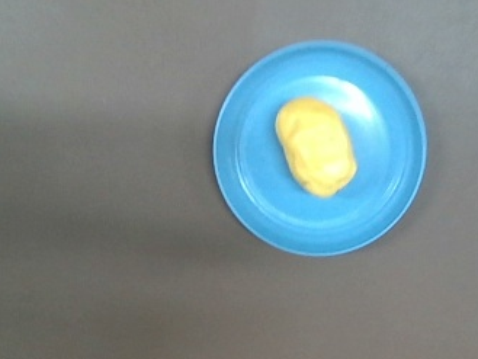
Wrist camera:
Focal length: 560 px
Q1. Ignoring how they appear in the image, which is bigger: the yellow potato or the blue plate located at [301, 223]?
1: the blue plate 2: the yellow potato
A1. 1

Q2. So if the yellow potato located at [311, 130] were to go to where the blue plate located at [301, 223] is, what's that move in the camera's left/right, up/down and forward/back?
1: 1 centimetre to the left, 8 centimetres up, 7 centimetres forward 2: 1 centimetre to the left, 8 centimetres down, 7 centimetres forward
A2. 2

